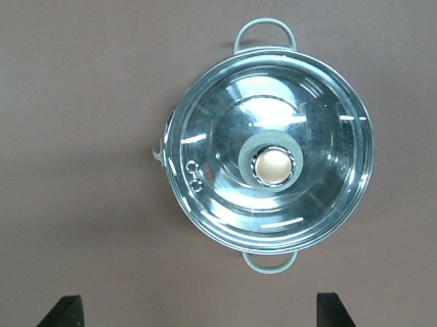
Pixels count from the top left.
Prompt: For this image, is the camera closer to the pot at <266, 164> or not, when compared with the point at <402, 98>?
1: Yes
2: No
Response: 1: Yes

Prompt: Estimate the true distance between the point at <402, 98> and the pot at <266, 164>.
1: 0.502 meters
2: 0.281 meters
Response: 2: 0.281 meters

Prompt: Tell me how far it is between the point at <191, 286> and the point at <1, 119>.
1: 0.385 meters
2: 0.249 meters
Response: 1: 0.385 meters

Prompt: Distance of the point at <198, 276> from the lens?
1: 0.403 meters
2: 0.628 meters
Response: 2: 0.628 meters

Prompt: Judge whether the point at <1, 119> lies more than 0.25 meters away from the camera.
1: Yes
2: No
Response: 1: Yes

